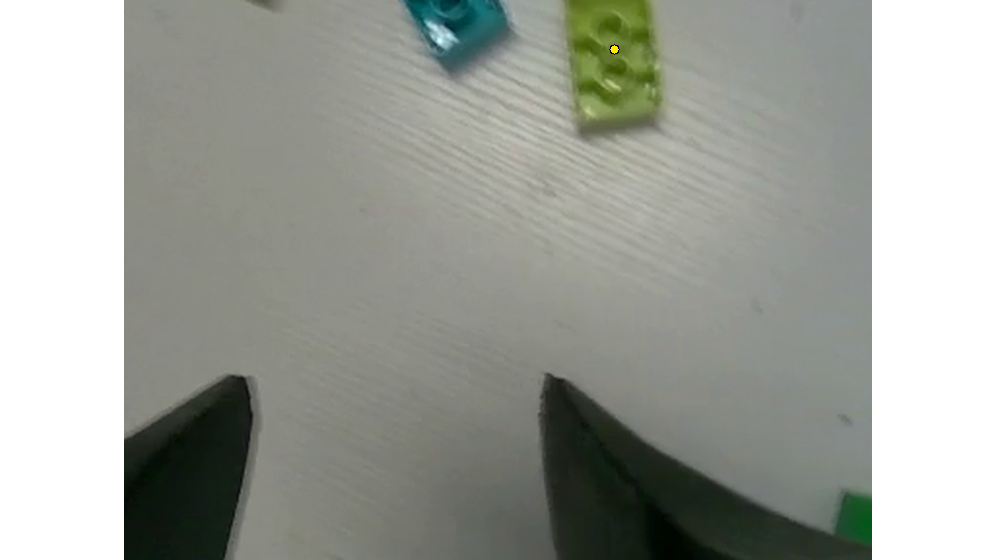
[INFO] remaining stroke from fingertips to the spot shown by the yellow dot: 16.6 cm
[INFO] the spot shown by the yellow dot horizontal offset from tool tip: Right by 7.2 cm
